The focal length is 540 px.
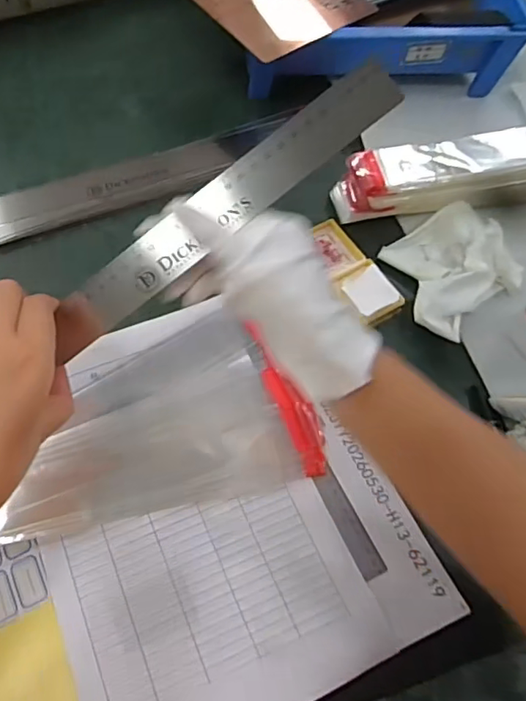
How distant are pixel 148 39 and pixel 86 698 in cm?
63.9

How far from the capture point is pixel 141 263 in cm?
31.9

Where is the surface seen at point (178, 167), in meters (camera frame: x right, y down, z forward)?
(-0.091, -0.187, 0.523)

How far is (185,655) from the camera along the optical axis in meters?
0.373

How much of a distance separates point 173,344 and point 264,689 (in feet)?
0.828

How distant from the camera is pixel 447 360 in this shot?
507 mm

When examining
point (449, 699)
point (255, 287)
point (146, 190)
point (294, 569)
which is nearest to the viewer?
point (255, 287)

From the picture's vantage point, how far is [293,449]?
44.2 centimetres

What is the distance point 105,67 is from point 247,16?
16.7 centimetres

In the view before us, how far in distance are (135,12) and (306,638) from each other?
2.188ft

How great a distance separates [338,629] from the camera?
0.398m

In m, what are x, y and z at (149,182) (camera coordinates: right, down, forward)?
(-0.118, -0.168, 0.511)

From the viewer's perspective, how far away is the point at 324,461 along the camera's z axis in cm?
44.5

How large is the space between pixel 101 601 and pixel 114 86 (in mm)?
507

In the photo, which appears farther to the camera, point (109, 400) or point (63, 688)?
point (109, 400)

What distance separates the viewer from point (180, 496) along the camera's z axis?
415 mm

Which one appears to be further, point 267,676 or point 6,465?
point 267,676

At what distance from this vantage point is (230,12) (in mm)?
541

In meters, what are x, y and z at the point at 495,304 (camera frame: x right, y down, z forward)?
(0.194, -0.045, 0.524)

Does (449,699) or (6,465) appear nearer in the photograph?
(6,465)

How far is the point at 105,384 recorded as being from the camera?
0.438 m

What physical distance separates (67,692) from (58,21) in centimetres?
68.0

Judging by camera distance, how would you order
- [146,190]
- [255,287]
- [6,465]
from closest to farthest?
[6,465] < [255,287] < [146,190]
